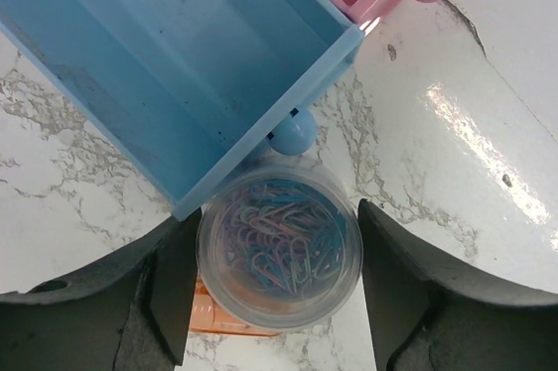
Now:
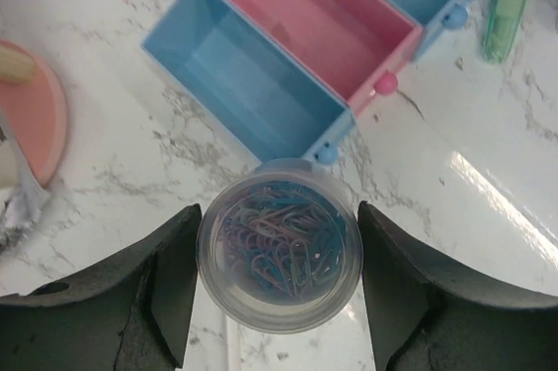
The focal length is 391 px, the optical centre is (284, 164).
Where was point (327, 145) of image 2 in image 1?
[294, 113]
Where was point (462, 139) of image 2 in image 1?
[555, 101]
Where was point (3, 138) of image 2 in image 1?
out of view
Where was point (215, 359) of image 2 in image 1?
out of view
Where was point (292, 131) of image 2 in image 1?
[225, 72]
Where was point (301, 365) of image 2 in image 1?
out of view
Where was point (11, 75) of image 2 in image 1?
out of view
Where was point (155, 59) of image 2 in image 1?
out of view
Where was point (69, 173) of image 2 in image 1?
out of view
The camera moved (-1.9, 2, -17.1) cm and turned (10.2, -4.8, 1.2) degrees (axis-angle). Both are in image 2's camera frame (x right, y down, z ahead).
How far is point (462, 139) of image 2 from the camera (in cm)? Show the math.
Match in image 1: (555, 101)
Lens distortion: small
Corrected for the turn = (555, 101) rotated by (-10.2, 4.8, -1.2) degrees = (601, 163)
Shift in x = 601 − 462 = 139 px
Pixels from centre = 601 − 284 = 317 px
Depth = (focal length × move right − pixels from centre × move ahead) ÷ shift = (391 × (-1.9) − 317 × (-17.1)) ÷ 139 = (-742.9 − (-5420.7)) ÷ 139 = 4677.8 ÷ 139 = 33.7 cm
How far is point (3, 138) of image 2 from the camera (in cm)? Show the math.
Match in image 1: out of view, so can't triangulate
Depth by eye ≈ 37.1 cm
